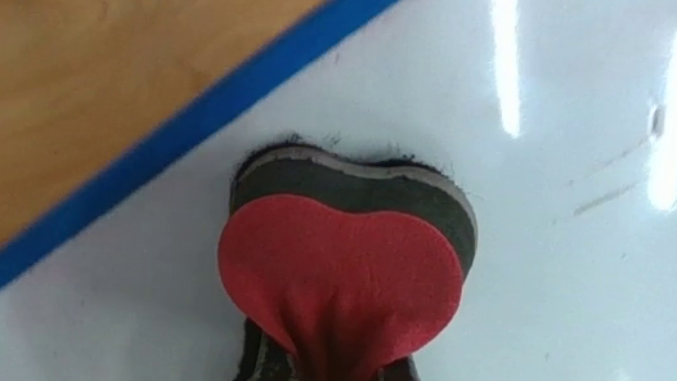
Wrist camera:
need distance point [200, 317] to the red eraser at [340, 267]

It comes to 0.038 metres.

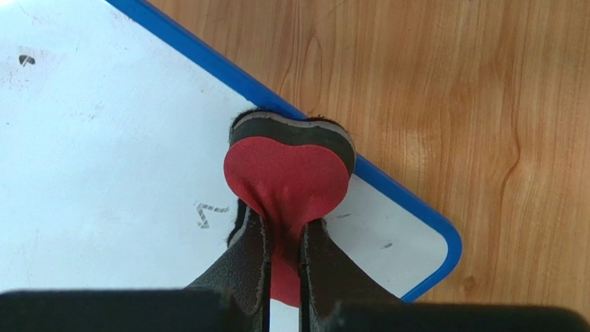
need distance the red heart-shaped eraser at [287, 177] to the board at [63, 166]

It comes to 0.076 metres.

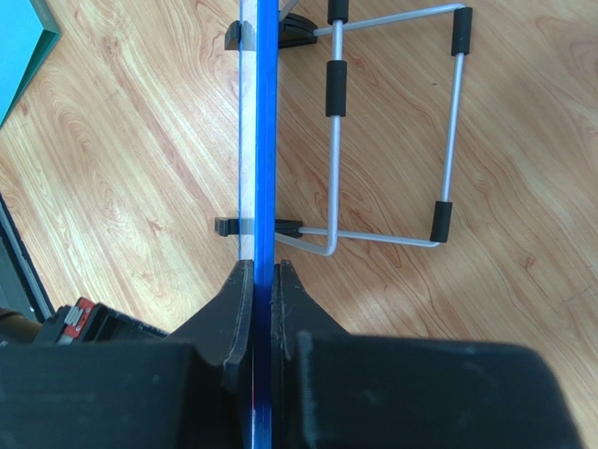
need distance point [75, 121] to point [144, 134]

It comes to 0.114 metres.

